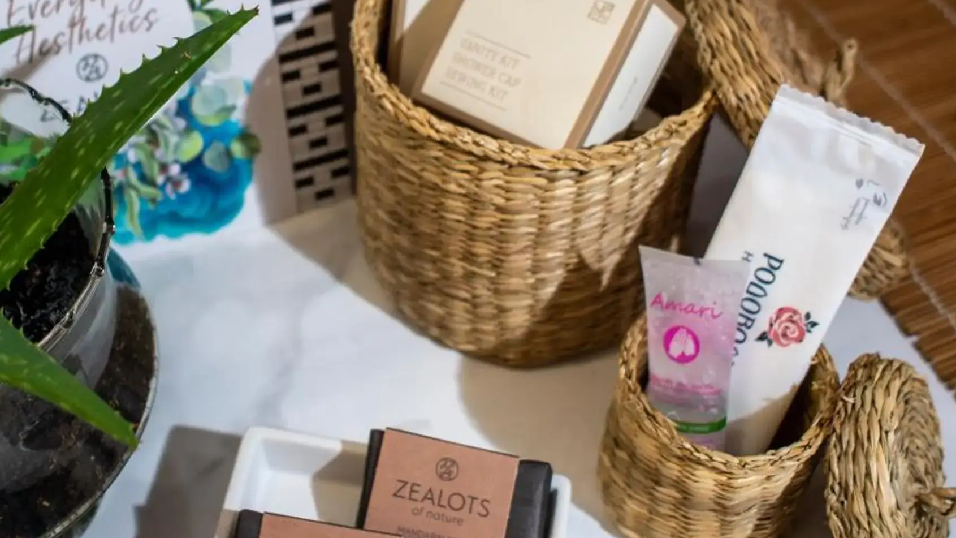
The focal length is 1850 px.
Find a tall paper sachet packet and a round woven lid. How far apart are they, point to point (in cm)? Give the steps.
Tall paper sachet packet: pixel (800, 246), depth ≈ 57.3 cm
Round woven lid: pixel (766, 65), depth ≈ 59.6 cm
Offset in the image plane ≈ 5.8 cm
Depth offset = 59.6 − 57.3 = 2.3 cm
Distance = √(offset in the image plane² + depth offset²) = √(5.8² + 2.3²) = 6.2 cm
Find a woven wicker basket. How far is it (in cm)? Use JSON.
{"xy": [518, 202], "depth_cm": 58.9}
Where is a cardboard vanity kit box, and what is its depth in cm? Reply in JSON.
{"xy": [540, 48], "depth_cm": 60.0}
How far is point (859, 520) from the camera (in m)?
0.550
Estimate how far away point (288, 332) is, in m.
0.684
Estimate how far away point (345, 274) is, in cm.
70.2
